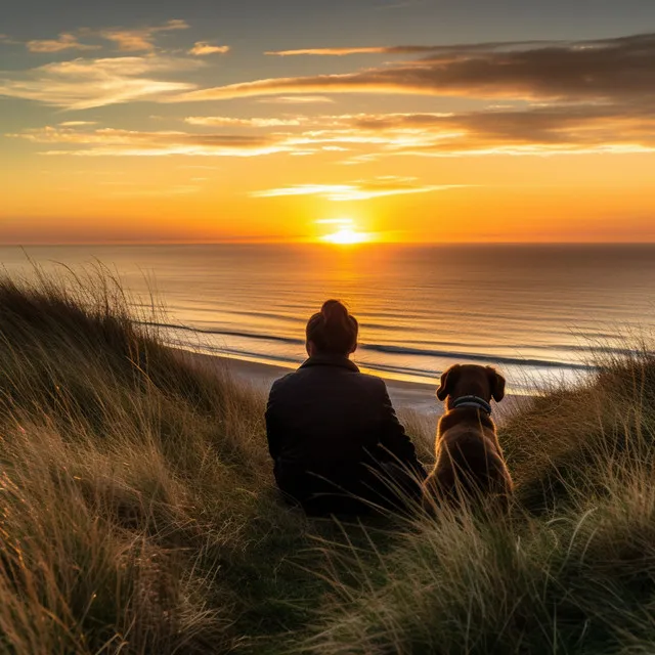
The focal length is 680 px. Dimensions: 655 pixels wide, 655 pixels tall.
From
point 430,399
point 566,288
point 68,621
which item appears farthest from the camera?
point 566,288

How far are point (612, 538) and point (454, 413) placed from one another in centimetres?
244

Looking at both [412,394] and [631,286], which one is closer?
[412,394]

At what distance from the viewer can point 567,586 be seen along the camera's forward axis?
323 cm

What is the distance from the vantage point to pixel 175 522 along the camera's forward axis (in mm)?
4324

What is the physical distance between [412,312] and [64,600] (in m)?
39.0

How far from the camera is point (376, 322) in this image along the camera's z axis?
35.2 m

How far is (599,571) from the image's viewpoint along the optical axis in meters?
3.32

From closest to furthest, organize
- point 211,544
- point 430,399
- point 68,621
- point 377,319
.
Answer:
point 68,621 < point 211,544 < point 430,399 < point 377,319

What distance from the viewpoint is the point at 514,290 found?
62.9 meters

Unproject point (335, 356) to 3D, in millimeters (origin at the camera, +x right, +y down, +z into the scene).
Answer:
(62, 236, 5508)

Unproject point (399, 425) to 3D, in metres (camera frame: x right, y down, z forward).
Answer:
(0.59, 0.80, 5.57)

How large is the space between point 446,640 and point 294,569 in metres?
1.77

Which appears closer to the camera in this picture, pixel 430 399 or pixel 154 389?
pixel 154 389

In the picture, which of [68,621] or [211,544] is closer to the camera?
[68,621]

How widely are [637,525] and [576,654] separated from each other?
99 centimetres

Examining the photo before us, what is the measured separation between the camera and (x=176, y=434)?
252 inches

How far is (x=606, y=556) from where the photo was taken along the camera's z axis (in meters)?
3.42

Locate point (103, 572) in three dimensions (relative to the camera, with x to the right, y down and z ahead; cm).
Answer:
(-104, 114, 318)

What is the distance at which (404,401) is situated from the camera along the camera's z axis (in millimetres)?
16391

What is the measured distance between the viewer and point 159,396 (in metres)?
6.91

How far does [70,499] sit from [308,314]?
35.9m

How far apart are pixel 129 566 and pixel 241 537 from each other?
4.78 feet
